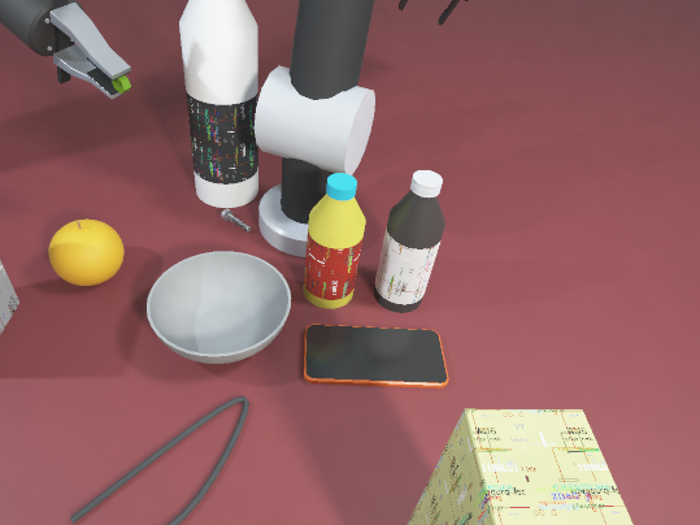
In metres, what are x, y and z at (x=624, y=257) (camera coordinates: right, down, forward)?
(0.386, -0.007, 0.738)

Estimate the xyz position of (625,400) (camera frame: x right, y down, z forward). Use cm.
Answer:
(29.2, 14.7, 56.1)

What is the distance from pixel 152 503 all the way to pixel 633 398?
19.19 inches

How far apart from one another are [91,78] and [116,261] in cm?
19.2

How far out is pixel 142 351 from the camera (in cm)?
53.3

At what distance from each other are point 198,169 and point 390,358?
359 millimetres

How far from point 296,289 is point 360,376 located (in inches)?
5.62

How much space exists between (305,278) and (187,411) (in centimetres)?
19.1

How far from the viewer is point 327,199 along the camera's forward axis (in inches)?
20.70

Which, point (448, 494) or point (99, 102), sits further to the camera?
point (99, 102)

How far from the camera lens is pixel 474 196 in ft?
2.644

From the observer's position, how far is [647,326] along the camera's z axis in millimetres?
645

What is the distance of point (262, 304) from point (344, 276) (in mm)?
97

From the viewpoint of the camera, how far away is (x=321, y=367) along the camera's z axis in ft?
1.756

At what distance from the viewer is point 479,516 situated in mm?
258

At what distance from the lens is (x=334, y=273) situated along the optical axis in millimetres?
565

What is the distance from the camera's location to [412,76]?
3.649ft

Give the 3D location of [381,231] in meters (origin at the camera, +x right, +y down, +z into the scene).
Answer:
(0.043, -0.042, 0.718)

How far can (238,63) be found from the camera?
0.585m
